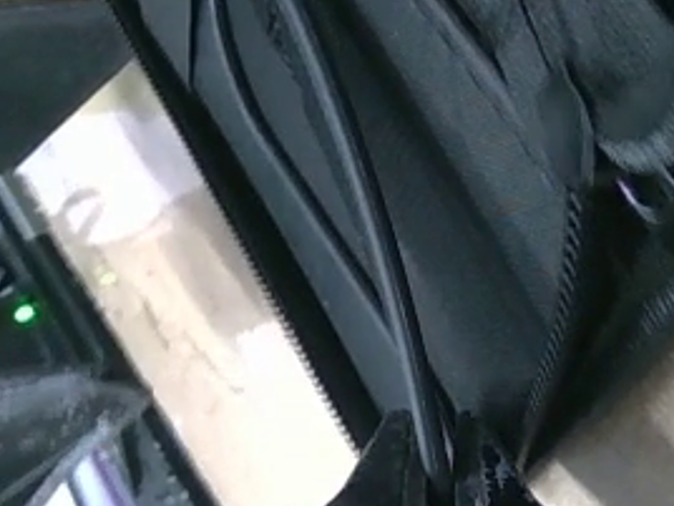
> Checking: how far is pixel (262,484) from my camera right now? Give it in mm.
312mm, roughly.
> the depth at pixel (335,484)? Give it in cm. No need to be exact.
24cm, roughly.
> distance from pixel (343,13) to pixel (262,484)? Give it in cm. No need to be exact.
Best guess: 20cm.
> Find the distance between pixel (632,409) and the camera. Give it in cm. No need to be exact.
It's about 12cm away.
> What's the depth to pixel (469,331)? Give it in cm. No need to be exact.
The depth is 14cm.
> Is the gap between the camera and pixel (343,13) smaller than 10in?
yes
